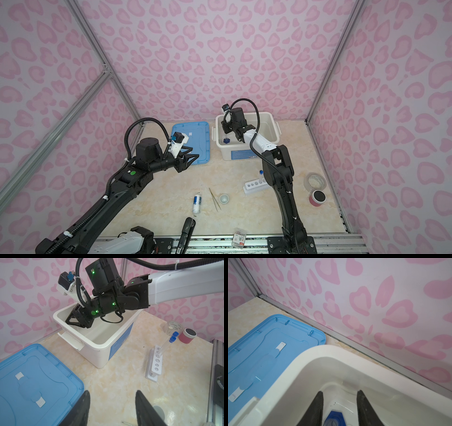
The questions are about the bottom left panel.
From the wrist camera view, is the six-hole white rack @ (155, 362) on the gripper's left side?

No

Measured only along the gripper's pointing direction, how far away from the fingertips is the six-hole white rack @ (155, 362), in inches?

9.6 in

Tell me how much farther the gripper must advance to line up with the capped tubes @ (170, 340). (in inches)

8.8 in

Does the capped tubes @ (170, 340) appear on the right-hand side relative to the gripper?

Yes

